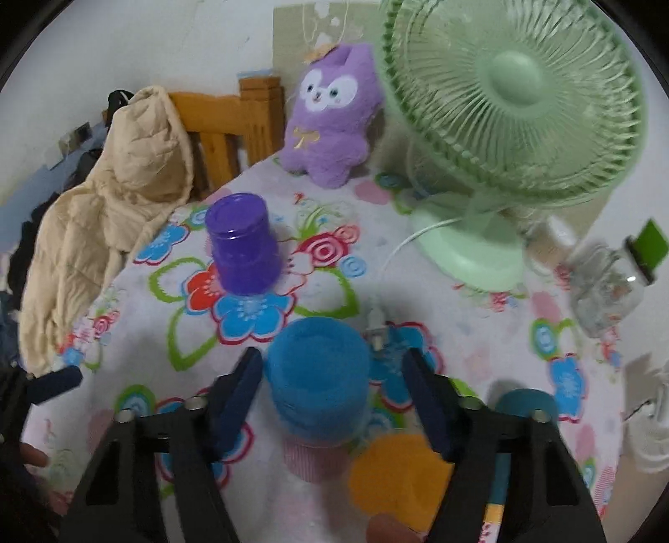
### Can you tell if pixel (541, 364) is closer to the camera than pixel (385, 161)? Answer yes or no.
Yes.

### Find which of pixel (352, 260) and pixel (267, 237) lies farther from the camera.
Pixel (352, 260), it's more distant.

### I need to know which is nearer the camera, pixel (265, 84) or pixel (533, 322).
The closer one is pixel (533, 322).

